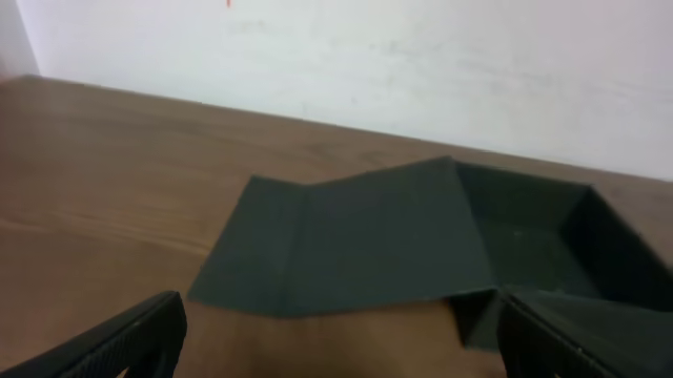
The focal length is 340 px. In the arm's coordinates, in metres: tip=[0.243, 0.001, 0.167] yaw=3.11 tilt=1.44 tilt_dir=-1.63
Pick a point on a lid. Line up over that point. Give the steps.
Lid: pixel (347, 247)
Spot straight below the gripper: below the image
Error right in the image ≈ 0.037 m
Error up in the image ≈ 0.201 m
Image right, in the arm's axes = (cos(yaw), sin(yaw)) = (cos(3.11), sin(3.11)) = (-1.000, 0.032)
Image up, in the arm's axes = (-sin(yaw), cos(yaw)) = (-0.032, -1.000)
Move = error right × image right + error up × image up = 0.037 × (-1.000, 0.032) + 0.201 × (-0.032, -1.000) = (-0.043, -0.200) m
New position = tip + move = (0.243, 0.001) + (-0.043, -0.200) = (0.200, -0.199) m
Distance to move = √((-0.043)² + (-0.200)²) = 0.205 m
Lined up before moving (within 0.02 m)? 0.205 ≥ 0.02, so no
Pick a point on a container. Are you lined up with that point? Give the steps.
Container: pixel (526, 247)
Spot straight below the gripper: below the image
Error right in the image ≈ 0.267 m
Error up in the image ≈ 0.253 m
Image right, in the arm's axes = (cos(yaw), sin(yaw)) = (cos(3.11), sin(3.11)) = (-1.000, 0.032)
Image up, in the arm's axes = (-sin(yaw), cos(yaw)) = (-0.032, -1.000)
Move = error right × image right + error up × image up = 0.267 × (-1.000, 0.032) + 0.253 × (-0.032, -1.000) = (-0.275, -0.244) m
New position = tip + move = (0.243, 0.001) + (-0.275, -0.244) = (-0.032, -0.243) m
Distance to move = √((-0.275)² + (-0.244)²) = 0.368 m
Lined up (within 0.02 m)? 0.368 ≥ 0.02, so no
